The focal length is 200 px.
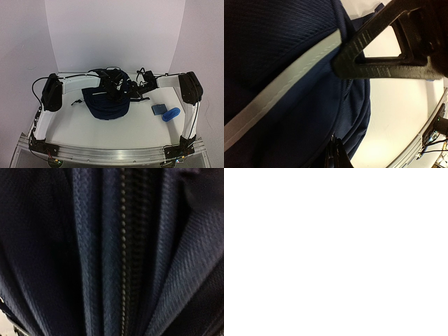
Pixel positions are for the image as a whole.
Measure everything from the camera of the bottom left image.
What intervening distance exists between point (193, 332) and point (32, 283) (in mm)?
65

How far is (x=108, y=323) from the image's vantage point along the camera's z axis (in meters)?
0.058

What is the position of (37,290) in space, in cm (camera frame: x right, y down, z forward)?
(-2.4, 1.2, 6.0)

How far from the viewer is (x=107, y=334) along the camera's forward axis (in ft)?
0.194

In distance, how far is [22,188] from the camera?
0.058 metres

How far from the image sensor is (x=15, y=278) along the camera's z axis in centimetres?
6.1

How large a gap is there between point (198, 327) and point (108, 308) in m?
0.042

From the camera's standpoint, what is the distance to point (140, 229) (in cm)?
5.5

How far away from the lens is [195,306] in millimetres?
70

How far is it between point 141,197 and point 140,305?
33 millimetres

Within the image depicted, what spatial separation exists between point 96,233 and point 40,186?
2.7 cm

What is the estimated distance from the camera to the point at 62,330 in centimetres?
6.2

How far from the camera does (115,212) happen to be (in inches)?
2.01

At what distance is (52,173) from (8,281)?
0.039 m

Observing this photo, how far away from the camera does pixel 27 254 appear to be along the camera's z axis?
2.34 inches

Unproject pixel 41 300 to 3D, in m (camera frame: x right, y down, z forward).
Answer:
(-0.023, 0.016, 0.061)

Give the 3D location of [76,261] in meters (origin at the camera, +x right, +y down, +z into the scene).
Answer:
(-0.012, 0.003, 0.063)

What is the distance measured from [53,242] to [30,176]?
0.077 feet
